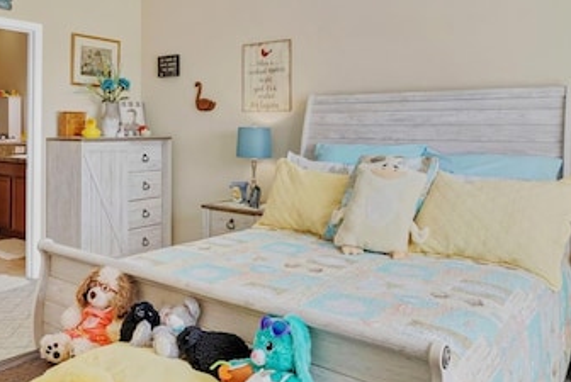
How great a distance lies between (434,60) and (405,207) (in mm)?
1276

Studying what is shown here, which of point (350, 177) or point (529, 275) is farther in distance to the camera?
point (350, 177)

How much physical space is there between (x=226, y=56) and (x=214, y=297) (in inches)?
120

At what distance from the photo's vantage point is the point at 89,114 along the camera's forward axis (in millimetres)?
4545

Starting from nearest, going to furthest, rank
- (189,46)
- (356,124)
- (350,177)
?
(350,177)
(356,124)
(189,46)

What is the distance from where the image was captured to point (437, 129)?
336 cm

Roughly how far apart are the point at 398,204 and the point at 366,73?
1364 millimetres

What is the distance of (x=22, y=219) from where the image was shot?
563cm

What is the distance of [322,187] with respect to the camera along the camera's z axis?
10.00ft

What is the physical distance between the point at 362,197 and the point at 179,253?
94 centimetres

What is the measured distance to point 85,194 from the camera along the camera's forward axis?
13.3 feet

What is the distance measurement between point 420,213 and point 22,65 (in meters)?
5.26

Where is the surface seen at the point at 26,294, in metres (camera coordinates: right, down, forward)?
(-1.96, 0.79, 3.88)

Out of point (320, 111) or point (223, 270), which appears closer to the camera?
point (223, 270)

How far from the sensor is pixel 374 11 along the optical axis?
3.63 metres

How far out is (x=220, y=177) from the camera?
4.53 m

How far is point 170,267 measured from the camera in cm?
226

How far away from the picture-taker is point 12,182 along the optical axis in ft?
18.6

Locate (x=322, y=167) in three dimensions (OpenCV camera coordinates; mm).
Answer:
(210, -155, 3284)

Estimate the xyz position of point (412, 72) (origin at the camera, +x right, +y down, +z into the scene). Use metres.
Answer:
(0.82, -0.79, 3.55)

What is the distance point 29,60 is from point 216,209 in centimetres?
201

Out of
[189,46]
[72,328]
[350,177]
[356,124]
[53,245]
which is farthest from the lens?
[189,46]

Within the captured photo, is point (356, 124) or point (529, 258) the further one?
point (356, 124)
